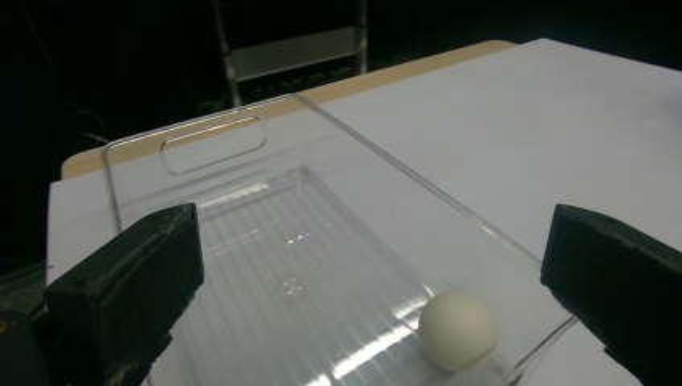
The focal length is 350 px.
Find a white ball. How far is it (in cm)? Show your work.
Pixel: (457, 332)
Opposite edges: (423, 342), (493, 316)
Size in the image = sqrt((493 - 423)^2 + (342 - 316)^2) = 75 px
Actual size ≈ 3.9 cm
Distance = focal length * actual size / size in the image = 350 * 3.9 / 75 = 18.2 cm
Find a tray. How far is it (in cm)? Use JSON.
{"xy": [340, 240], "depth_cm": 27.6}
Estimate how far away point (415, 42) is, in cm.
256.6
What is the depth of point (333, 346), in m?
0.208
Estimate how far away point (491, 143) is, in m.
0.383
